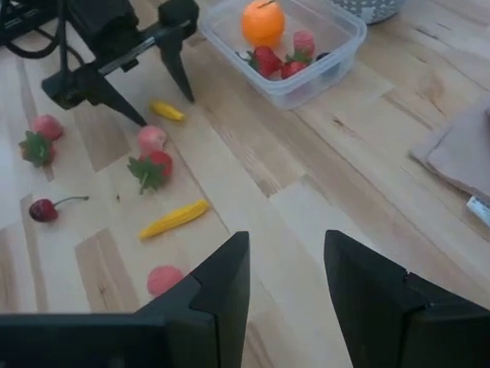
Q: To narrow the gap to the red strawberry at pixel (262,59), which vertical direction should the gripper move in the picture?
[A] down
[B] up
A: B
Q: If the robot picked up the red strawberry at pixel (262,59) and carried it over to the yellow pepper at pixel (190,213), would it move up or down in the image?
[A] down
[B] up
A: A
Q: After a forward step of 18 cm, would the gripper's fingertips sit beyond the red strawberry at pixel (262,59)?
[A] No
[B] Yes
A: A
